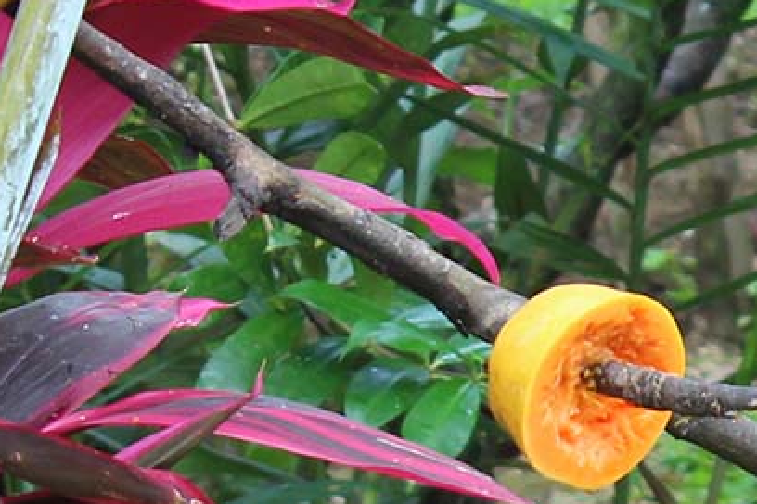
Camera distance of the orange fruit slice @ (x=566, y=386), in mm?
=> 1208 millimeters
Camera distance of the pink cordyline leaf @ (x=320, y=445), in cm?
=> 149.2 centimeters
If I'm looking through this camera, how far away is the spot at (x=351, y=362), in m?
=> 1.962 meters
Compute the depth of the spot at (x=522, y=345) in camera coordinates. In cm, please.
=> 118.8 centimeters
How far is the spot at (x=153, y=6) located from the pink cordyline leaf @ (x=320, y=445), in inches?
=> 9.3 inches
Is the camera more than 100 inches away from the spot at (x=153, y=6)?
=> no
